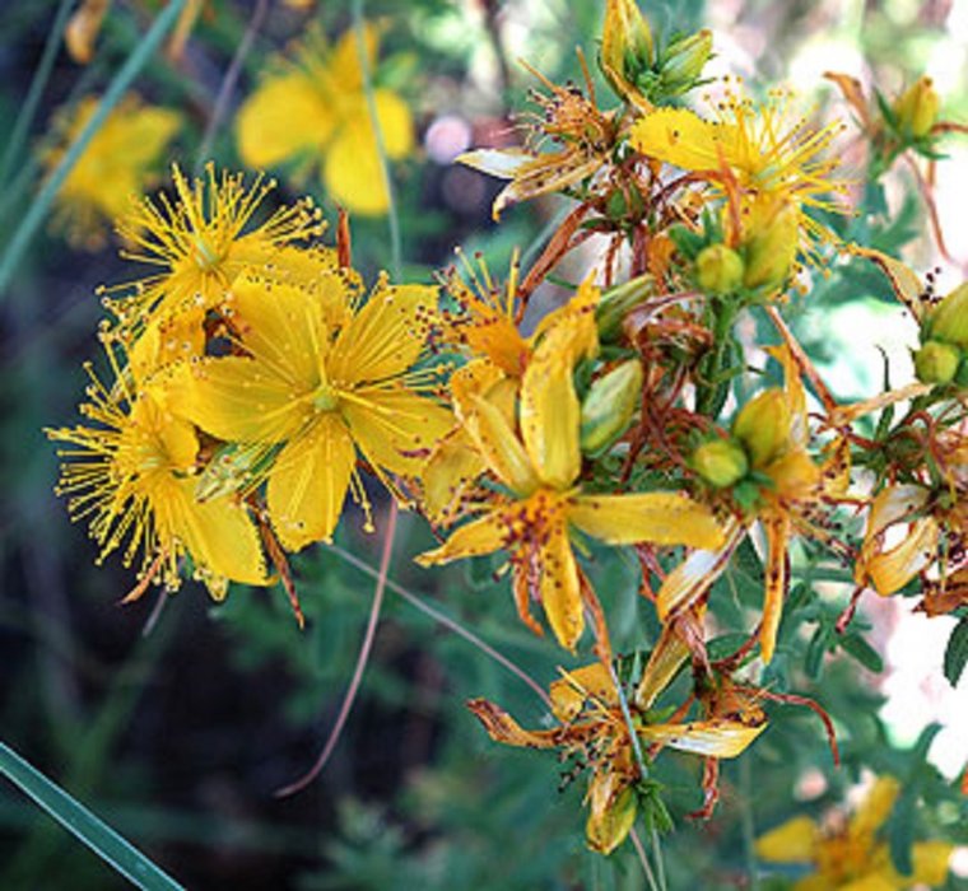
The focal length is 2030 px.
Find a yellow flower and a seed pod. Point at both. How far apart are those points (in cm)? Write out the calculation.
Yellow flower: pixel (558, 498), depth ≈ 17.2 cm
Seed pod: pixel (763, 427), depth ≈ 16.9 cm
Gap in the image plane ≈ 1.8 cm
Depth gap = 17.2 − 16.9 = 0.3 cm
Distance = √(gap in the image plane² + depth gap²) = √(1.8² + 0.3²) = 1.8 cm
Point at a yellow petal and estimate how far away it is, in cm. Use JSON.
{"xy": [646, 519], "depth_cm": 16.6}
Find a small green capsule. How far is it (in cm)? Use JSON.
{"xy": [610, 407], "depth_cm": 16.7}
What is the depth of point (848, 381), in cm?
24.1
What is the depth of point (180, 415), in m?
0.19
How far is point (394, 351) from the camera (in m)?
0.19
